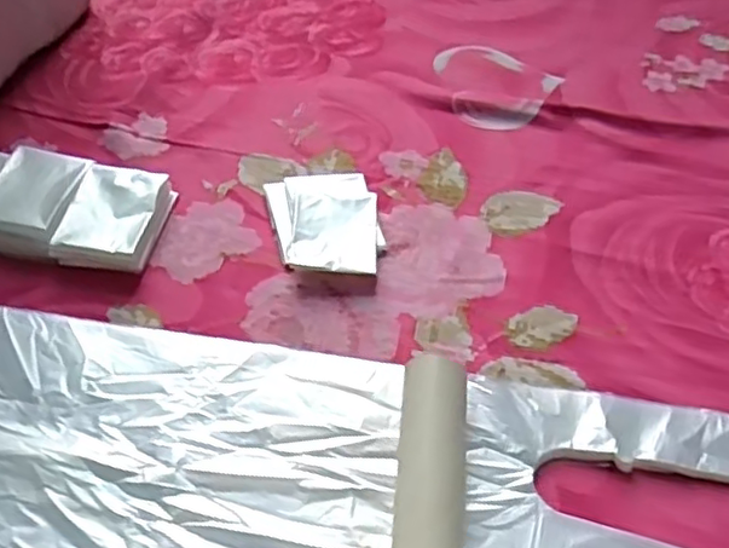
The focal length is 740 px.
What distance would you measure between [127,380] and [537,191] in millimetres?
348

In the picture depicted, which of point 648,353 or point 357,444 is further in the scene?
point 648,353

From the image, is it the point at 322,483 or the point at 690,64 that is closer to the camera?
the point at 322,483

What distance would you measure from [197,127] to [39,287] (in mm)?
202

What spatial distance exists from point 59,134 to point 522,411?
0.452 metres

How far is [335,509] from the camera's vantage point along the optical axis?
42.7 cm

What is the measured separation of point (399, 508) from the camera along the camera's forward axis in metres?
0.403

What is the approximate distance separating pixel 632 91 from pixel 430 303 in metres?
0.311

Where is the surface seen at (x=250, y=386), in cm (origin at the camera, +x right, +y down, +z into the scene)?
(-7.4, 7.3, 47.4)

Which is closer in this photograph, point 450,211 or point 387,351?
point 387,351

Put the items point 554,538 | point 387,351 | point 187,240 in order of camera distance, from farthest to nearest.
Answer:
point 187,240 > point 387,351 > point 554,538

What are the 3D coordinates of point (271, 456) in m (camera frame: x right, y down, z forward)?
(-0.057, 0.112, 0.448)

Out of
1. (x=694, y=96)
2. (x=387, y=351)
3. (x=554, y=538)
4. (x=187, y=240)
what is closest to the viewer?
(x=554, y=538)

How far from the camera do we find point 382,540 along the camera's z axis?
41.3cm

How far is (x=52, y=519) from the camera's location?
422 mm

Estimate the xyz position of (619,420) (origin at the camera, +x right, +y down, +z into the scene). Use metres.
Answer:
(0.159, 0.091, 0.460)

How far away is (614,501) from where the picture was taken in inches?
17.16

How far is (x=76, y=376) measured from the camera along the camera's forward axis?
478mm

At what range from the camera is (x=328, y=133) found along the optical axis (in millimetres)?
641

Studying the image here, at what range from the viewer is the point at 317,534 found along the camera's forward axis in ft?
1.372

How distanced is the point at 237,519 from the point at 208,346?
0.414ft

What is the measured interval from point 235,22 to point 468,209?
0.335 metres

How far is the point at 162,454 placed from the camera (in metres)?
0.443
